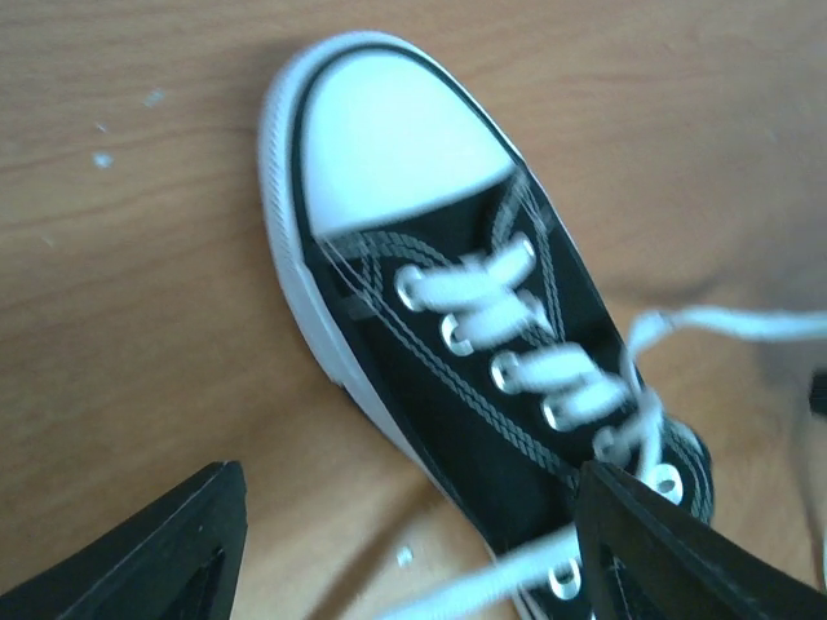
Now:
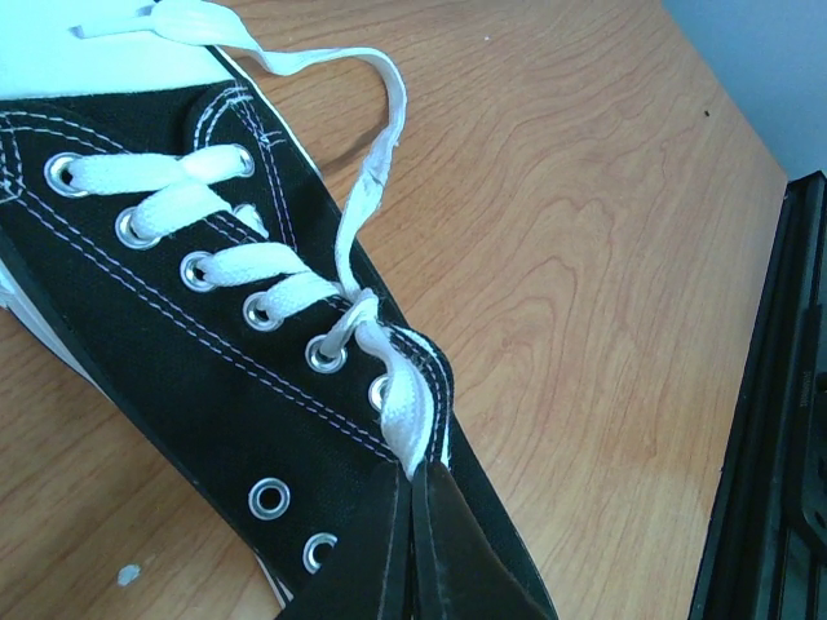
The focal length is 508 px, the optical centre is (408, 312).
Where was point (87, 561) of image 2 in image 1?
[380, 536]
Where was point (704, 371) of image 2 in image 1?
out of view
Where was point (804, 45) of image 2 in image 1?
out of view
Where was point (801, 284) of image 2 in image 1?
out of view
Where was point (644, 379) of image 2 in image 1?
out of view
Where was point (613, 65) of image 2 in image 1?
out of view
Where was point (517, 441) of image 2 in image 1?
hidden
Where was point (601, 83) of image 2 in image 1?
out of view
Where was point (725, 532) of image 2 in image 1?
out of view
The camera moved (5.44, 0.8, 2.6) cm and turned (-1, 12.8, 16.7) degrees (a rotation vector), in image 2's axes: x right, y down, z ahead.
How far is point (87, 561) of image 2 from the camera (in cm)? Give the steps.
Same point in image 1: (380, 536)
Lens distortion: small
Corrected for the turn = (380, 536) rotated by (1, -12.8, -16.7) degrees = (332, 546)
Disparity in x = 332 - 87 = 245 px
Pixels from centre = 332 - 408 = -76 px
Depth = (focal length * move right - pixels from centre * move ahead) / disparity = (508 * 5.44 - (-76) * 2.6) / 245 = (2763.52 - (-197.6)) / 245 = 2961.12 / 245 = 12.1 cm
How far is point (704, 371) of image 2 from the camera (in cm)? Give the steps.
Same point in image 1: out of view, so can't triangulate
Depth ~ 28.5 cm
